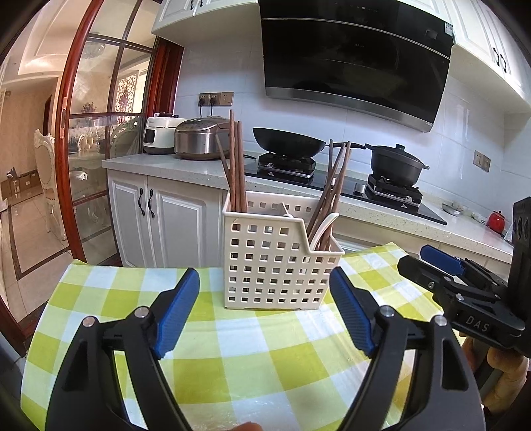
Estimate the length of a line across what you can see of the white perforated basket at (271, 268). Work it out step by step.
Real size: about 16.0 cm
Edge pixels: (282, 308), (283, 194)
Apparent size = sqrt((283 - 282)^2 + (308 - 194)^2) = 114 px
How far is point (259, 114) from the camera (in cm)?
107.8
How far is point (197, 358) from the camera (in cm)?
18.2
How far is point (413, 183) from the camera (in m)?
0.64
